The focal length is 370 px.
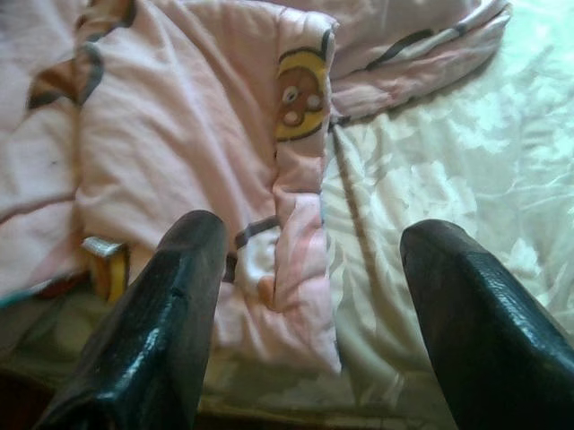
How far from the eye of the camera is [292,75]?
11.53 inches

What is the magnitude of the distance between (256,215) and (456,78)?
1.044 feet

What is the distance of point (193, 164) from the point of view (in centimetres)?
27.0

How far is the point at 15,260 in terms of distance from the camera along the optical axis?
8.92 inches

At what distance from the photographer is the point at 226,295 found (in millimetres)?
263

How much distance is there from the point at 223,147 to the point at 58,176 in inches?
4.70

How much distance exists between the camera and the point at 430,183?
1.186 ft

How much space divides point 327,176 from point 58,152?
0.731 ft

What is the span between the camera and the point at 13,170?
0.830 feet

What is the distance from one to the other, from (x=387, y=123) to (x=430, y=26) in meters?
0.12

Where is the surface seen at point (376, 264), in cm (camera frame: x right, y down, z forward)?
(7.4, 4.3, 30.8)

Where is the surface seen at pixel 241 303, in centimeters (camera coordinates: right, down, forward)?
(-3.5, 6.5, 26.4)

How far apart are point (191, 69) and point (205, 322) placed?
10.60 inches

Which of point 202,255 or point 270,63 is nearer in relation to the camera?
point 202,255

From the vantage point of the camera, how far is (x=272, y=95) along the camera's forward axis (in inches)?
11.84

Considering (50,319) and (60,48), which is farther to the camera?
(60,48)

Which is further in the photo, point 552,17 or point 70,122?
point 552,17

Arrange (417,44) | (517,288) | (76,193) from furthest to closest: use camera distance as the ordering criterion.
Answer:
(417,44), (76,193), (517,288)

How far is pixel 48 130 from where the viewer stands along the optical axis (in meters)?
0.28

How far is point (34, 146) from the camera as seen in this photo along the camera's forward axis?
0.27m

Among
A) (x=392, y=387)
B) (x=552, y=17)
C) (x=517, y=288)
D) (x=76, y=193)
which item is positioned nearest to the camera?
(x=517, y=288)

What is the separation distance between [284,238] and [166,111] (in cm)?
13.3

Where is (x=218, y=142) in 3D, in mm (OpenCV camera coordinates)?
(-56, -57, 285)
